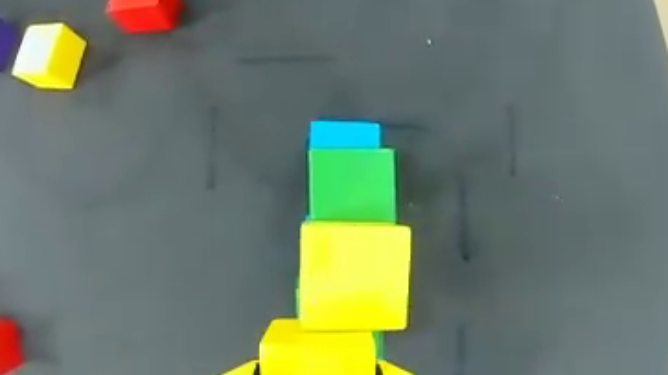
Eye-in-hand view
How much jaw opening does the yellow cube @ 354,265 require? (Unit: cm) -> around 3.0 cm
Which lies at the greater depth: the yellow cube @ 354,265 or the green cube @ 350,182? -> the green cube
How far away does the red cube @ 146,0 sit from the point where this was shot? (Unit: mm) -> around 155 mm
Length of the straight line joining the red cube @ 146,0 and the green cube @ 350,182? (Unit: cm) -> around 14.1 cm
